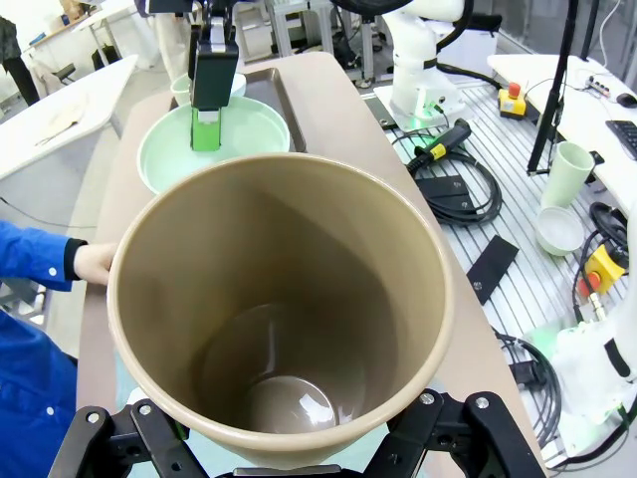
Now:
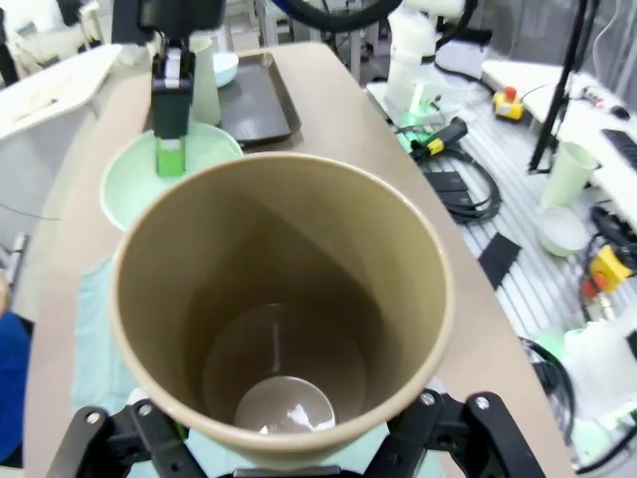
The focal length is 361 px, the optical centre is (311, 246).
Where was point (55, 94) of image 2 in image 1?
[74, 115]
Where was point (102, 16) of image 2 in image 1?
[114, 22]
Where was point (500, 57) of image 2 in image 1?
[514, 38]
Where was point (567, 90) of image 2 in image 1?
[562, 93]
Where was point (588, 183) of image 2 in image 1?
[592, 177]
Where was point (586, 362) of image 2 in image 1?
[573, 362]
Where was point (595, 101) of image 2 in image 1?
[602, 89]
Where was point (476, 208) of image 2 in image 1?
[476, 212]
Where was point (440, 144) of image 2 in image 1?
[443, 149]
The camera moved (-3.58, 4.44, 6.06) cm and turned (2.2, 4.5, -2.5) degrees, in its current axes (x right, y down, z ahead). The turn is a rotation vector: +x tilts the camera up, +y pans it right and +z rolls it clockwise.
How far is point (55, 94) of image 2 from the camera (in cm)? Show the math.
In image 1: (74, 115)
Lens distortion: too large to triangulate
Estimated depth ≈ 89.5 cm
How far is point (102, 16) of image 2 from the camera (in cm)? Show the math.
In image 1: (114, 22)
Lens distortion: too large to triangulate
Estimated depth ≈ 270.9 cm
